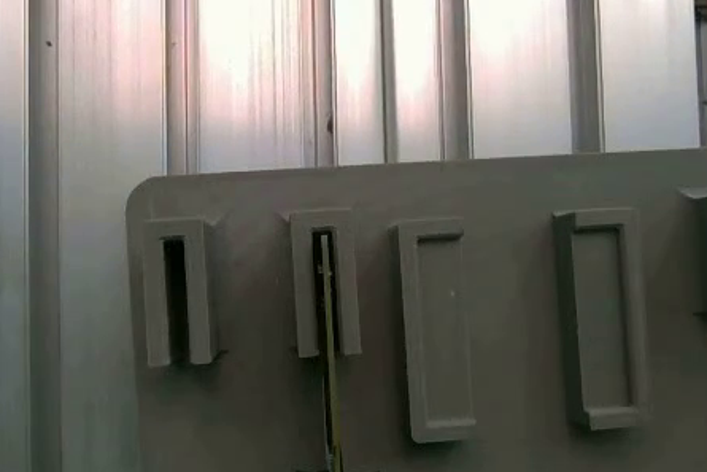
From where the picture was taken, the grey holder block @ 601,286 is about 0.171 m away.
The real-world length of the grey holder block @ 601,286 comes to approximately 0.058 m.
